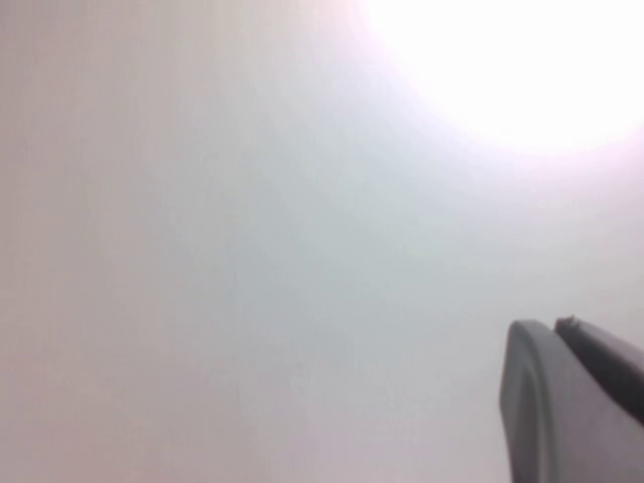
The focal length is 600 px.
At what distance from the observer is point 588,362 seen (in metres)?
0.10

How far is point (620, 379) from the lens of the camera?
0.09 metres

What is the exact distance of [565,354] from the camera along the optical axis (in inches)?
3.87

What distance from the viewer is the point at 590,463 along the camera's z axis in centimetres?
6.7

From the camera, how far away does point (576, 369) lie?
93 mm

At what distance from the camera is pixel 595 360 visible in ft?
0.32

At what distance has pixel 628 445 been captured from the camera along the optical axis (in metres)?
0.07

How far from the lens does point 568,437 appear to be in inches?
2.92

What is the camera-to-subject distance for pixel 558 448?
72 mm
